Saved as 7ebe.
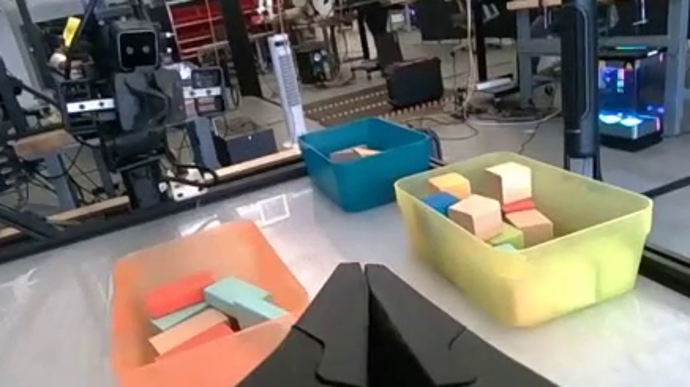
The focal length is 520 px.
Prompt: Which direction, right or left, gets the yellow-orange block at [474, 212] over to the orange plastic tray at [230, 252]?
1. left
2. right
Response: 1.

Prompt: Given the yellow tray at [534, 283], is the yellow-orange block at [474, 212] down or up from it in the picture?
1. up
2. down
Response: 1.

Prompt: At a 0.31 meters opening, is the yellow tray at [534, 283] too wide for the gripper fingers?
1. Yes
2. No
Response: 2.

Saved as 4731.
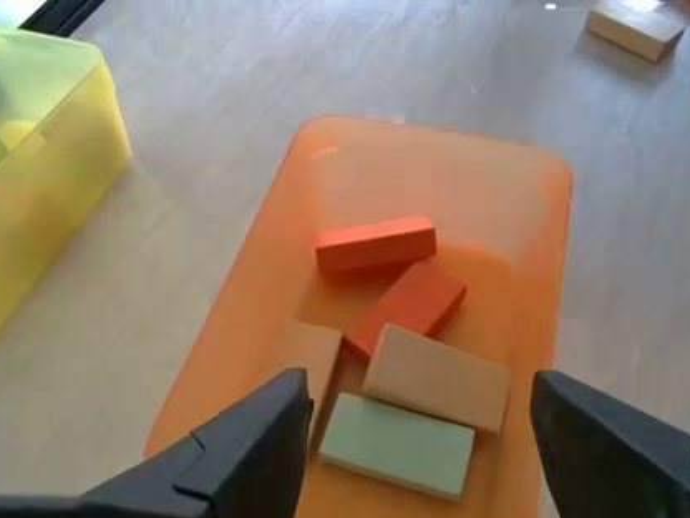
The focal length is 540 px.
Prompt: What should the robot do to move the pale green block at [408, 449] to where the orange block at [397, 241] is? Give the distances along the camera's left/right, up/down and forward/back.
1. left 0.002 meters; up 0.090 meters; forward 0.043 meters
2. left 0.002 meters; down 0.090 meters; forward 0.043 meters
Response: 1.

